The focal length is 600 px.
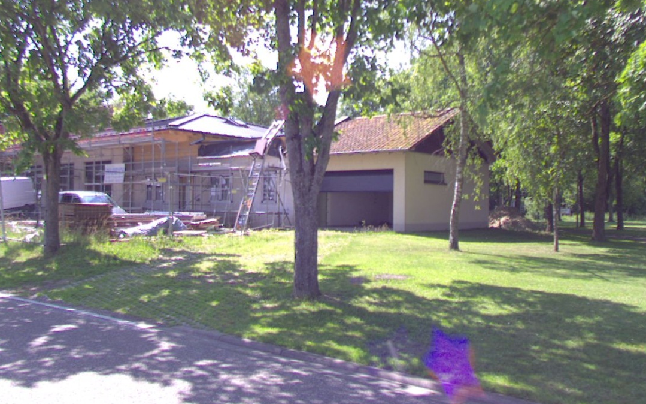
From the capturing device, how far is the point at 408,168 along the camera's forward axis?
78.7 ft

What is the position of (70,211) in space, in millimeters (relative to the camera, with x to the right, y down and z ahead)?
(-6972, 253, 16420)

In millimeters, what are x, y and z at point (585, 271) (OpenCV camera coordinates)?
(5260, 1340, 12097)

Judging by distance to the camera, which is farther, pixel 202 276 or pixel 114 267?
pixel 114 267

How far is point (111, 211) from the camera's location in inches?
669

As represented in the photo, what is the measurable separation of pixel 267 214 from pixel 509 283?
63.6 feet

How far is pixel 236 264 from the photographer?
13185 millimetres

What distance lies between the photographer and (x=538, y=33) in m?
6.04

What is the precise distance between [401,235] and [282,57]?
44.0ft

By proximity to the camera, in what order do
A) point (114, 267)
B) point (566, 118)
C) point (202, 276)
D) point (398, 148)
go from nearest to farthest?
point (202, 276) → point (114, 267) → point (566, 118) → point (398, 148)

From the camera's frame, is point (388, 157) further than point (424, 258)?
Yes

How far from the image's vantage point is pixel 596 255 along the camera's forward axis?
16.1 meters

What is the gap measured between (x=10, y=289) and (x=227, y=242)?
7348 mm

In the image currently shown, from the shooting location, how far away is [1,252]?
14.6m

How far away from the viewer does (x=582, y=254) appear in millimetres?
16185

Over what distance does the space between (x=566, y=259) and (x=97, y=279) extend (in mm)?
10535

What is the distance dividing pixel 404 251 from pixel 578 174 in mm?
5615

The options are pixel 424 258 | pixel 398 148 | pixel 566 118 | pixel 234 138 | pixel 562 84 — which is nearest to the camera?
pixel 424 258

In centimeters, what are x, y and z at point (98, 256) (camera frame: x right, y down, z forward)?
(-513, 120, 1358)

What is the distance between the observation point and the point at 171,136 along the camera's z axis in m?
32.3

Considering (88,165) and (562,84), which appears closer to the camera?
(562,84)

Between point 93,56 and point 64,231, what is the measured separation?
4.50m

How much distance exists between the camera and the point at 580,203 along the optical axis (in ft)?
146
